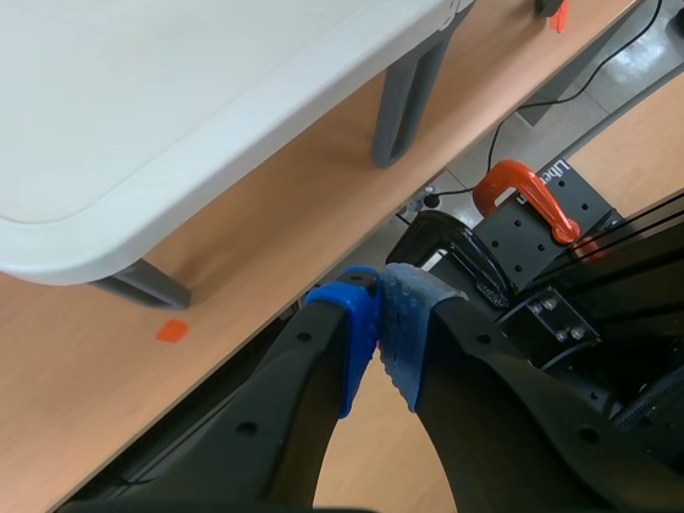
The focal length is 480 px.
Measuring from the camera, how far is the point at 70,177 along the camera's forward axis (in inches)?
8.53

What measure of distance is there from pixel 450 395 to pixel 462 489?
0.018 meters

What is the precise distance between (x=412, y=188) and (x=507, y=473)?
407 millimetres

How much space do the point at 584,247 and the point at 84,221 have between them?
34.5 cm

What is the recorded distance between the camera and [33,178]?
215 mm

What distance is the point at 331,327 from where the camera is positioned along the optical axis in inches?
3.81

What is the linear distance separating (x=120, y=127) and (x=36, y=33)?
67 millimetres

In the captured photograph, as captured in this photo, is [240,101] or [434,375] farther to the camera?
[240,101]

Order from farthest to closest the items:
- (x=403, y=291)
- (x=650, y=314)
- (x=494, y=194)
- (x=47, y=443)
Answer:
(x=494, y=194) → (x=47, y=443) → (x=650, y=314) → (x=403, y=291)

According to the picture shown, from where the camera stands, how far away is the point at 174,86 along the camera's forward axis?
0.759 ft

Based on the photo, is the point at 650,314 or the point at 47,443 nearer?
the point at 650,314

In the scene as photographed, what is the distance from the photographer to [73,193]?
0.215 m

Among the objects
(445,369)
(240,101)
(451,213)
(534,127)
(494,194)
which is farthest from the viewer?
(534,127)

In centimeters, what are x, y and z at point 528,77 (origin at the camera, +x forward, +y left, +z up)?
(50.5, -19.4, 18.7)

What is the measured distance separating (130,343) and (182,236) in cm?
10.7

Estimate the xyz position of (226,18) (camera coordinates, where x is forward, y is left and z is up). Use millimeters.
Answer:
(241, 58, 119)

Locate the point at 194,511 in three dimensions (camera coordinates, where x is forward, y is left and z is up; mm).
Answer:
(47, 15, -25)

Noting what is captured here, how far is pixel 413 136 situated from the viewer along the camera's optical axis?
1.433 feet

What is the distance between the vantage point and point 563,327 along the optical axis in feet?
1.246

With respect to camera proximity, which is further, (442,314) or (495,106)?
(495,106)

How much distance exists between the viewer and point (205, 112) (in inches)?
9.01

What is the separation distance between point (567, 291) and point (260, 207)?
0.897ft

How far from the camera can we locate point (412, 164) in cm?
47.4
